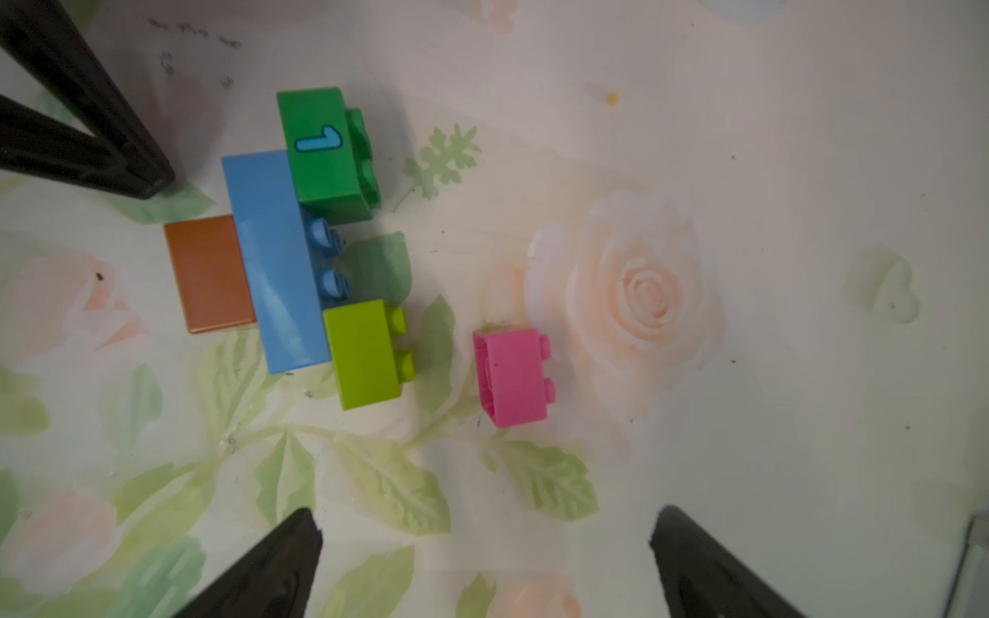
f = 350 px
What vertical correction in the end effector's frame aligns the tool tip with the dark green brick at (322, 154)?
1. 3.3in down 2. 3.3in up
2
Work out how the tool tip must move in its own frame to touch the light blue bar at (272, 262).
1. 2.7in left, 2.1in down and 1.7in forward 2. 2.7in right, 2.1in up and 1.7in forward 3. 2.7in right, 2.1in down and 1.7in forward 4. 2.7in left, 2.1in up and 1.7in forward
4
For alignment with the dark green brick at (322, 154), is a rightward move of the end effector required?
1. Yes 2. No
2
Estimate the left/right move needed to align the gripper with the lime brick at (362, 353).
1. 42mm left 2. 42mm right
1
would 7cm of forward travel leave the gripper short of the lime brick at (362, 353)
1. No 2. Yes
1
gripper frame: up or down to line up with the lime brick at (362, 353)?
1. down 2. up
2
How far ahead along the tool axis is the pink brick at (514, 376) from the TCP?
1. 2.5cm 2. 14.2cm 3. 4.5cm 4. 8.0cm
3
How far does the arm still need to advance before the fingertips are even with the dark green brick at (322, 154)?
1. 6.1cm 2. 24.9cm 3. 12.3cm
1
